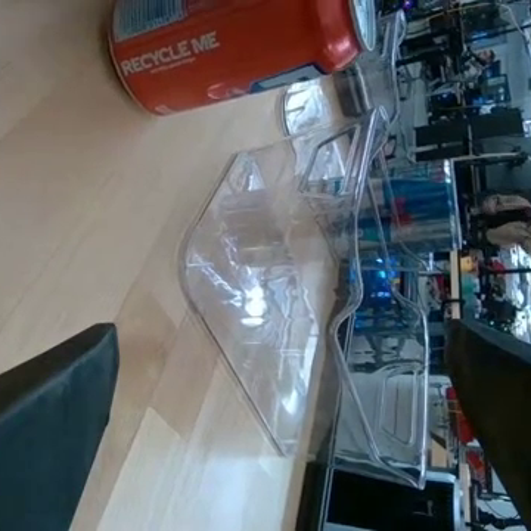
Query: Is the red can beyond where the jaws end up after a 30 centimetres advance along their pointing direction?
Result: No
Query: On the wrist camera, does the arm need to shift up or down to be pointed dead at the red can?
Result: Up
